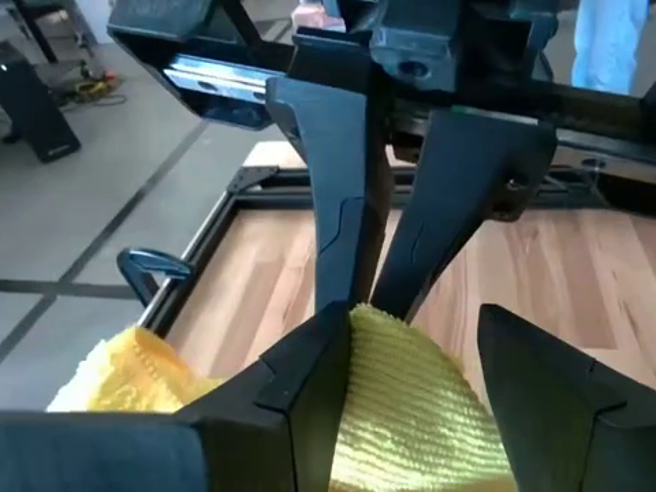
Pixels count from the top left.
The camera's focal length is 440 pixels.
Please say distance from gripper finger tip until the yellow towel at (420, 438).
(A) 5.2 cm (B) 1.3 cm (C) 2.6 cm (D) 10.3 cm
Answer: C
